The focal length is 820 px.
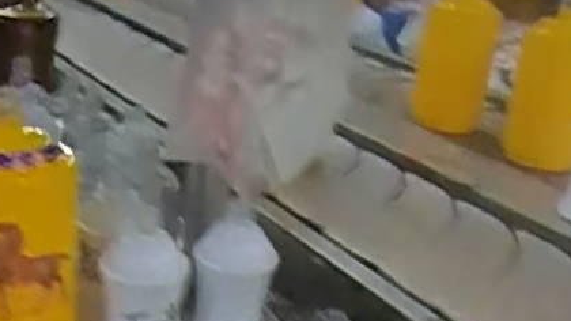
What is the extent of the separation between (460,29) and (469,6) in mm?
29

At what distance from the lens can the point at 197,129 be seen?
518 mm

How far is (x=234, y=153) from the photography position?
1.750ft

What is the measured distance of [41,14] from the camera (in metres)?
0.814

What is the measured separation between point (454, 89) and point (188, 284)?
591mm

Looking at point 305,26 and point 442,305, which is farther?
point 442,305

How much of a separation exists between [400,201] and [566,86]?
256mm

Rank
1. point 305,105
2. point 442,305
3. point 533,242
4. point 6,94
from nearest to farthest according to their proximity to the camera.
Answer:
point 6,94, point 305,105, point 442,305, point 533,242

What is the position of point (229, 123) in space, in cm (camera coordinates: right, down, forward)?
(-3.5, -2.3, 50.6)

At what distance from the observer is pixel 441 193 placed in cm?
81.7

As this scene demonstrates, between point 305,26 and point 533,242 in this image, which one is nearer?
point 305,26

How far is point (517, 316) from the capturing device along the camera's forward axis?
24.14 inches

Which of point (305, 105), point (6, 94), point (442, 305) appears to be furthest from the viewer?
point (442, 305)

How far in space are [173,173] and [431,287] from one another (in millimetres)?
224

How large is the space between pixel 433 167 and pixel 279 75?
15.25 inches

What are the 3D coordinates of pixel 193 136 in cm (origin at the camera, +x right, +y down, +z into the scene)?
(-5.8, -1.5, 52.0)

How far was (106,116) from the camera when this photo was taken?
2.386ft

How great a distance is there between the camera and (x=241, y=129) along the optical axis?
1.709ft

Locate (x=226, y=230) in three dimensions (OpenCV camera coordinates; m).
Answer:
(-0.039, 0.046, 0.539)

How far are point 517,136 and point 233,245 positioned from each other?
50.7 cm

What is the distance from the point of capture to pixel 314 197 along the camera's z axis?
0.760 metres

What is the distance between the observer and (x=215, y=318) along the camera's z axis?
53.3cm

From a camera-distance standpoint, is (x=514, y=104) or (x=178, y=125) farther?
(x=514, y=104)
